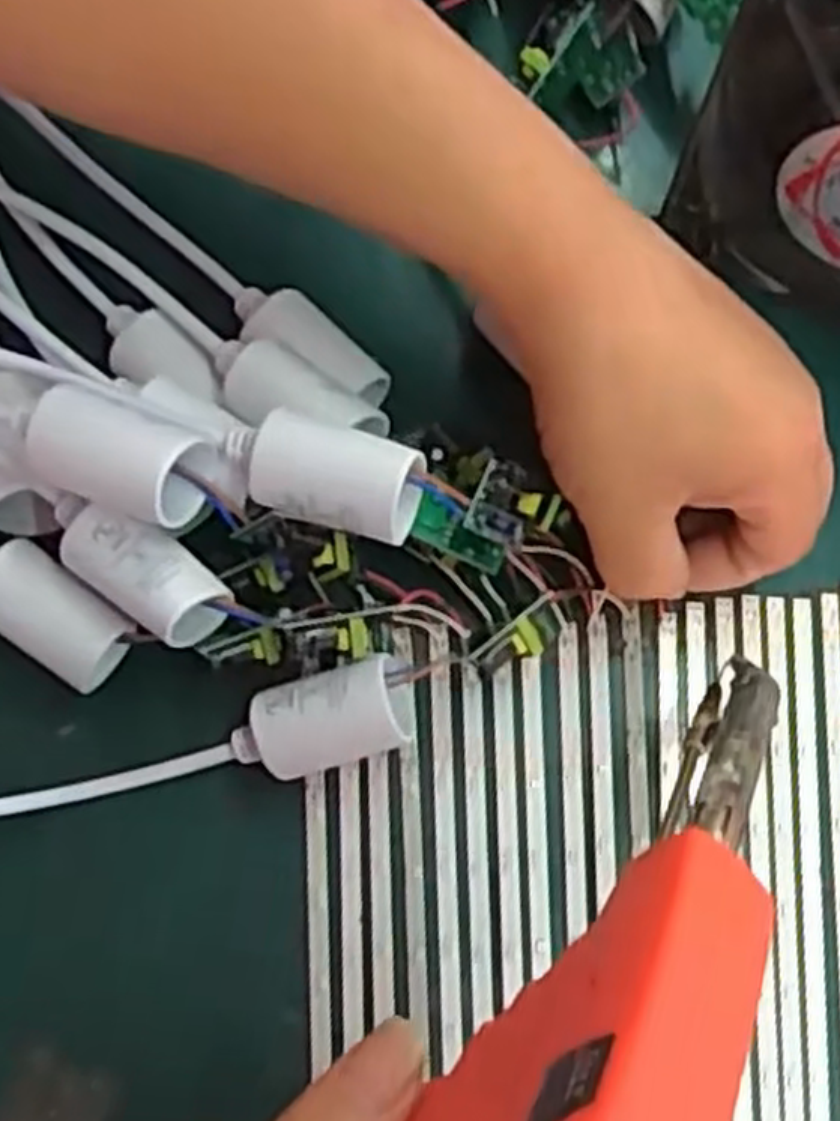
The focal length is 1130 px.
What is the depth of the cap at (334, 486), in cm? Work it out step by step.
Edge pixels: (248, 452), (420, 501)
Real span ~ 4.8 cm
Apparent span = sqrt((420 - 248)**2 + (501 - 452)**2) = 179 px
Distance = focal length * real span / apparent span = 1130 * 4.8 / 179 = 30.3 cm
